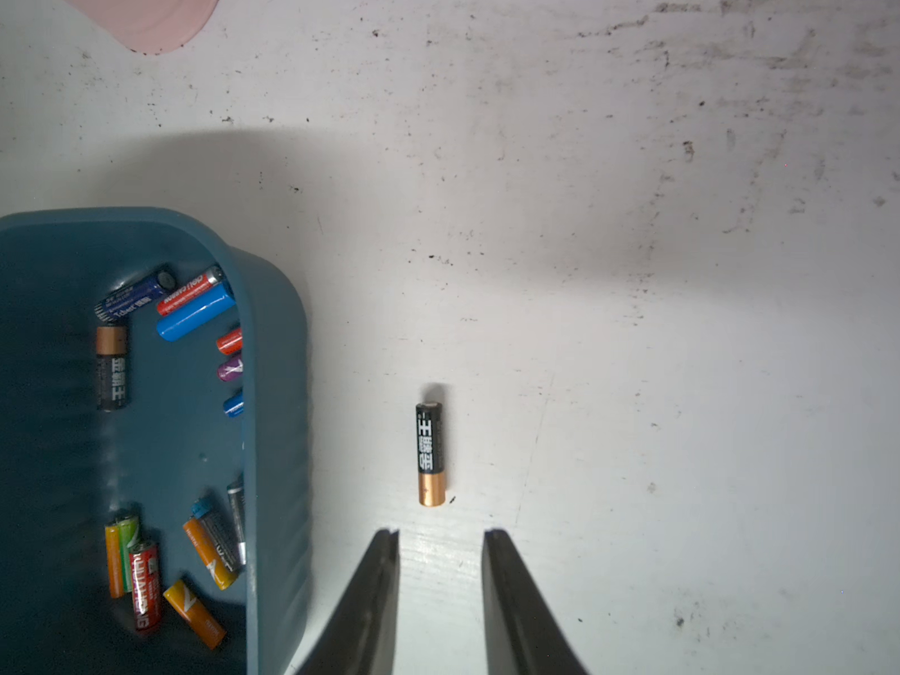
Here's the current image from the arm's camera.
For the fingertips, which is closer: the teal storage box seen at (49, 460) or the black-and-copper battery seen at (428, 411)?
black-and-copper battery

What is the distance that the fingertips are from the blue battery seen at (154, 287), in inches? Digits only.
8.3

